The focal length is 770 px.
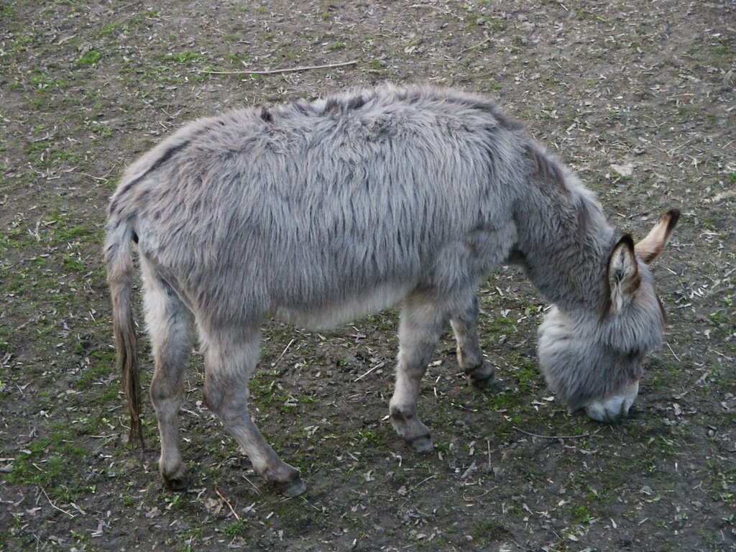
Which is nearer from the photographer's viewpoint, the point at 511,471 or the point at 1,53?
the point at 511,471

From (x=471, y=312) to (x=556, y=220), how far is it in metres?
0.77

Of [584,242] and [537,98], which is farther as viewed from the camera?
[537,98]

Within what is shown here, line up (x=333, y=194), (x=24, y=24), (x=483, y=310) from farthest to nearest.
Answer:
(x=24, y=24) → (x=483, y=310) → (x=333, y=194)

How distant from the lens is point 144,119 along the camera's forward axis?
6816mm

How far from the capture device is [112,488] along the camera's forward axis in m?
4.12

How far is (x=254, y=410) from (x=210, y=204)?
156 cm

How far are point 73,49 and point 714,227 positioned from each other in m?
6.16

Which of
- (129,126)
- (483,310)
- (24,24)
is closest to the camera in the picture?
(483,310)

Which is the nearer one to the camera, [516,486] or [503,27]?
[516,486]

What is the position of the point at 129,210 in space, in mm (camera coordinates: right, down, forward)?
(-1137, -309, 3648)

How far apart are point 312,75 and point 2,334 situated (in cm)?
379

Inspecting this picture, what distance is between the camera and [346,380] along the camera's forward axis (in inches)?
192

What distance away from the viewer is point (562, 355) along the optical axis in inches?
172

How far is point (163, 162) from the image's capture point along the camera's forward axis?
147 inches

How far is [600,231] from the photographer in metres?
4.27

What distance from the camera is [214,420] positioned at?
4551mm

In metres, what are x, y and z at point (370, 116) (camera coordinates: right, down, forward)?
(0.01, -0.83, 3.98)

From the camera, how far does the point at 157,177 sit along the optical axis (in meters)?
3.69

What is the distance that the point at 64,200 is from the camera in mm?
6008

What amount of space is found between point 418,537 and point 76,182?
159 inches

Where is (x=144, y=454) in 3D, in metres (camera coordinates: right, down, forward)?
(-1.25, 1.00, 4.29)

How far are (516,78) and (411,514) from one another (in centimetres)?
465
